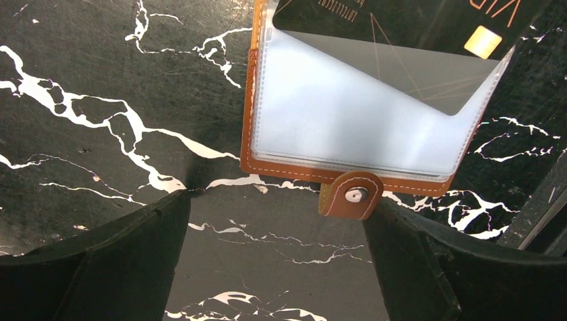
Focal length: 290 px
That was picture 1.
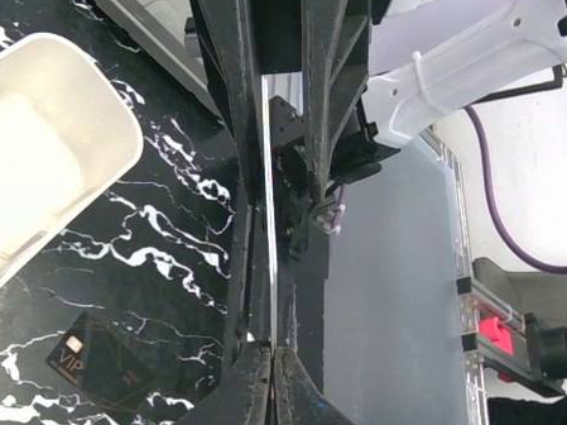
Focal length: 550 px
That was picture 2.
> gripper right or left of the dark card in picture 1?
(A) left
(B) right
A
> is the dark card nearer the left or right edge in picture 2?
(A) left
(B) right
A
